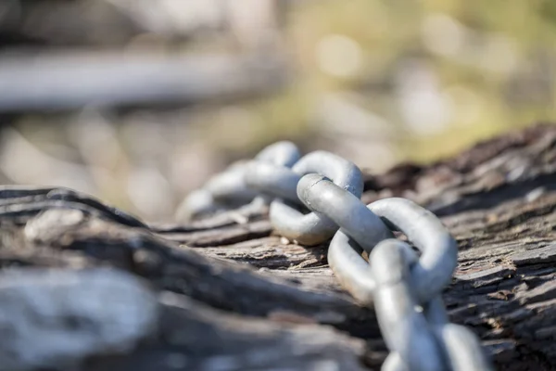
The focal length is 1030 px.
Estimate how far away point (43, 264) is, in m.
0.382
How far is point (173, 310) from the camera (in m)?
0.383
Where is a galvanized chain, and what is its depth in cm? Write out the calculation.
Pixel: (370, 234)
Edge pixels: (264, 150), (489, 367)
Size in the image = √((489 - 264)² + (367 - 150)²) = 313 px
True size ≈ 13.0 cm
Depth = focal length × true size / size in the image = 1030 × 13.0 / 313 = 42.8 cm
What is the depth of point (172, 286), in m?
0.407
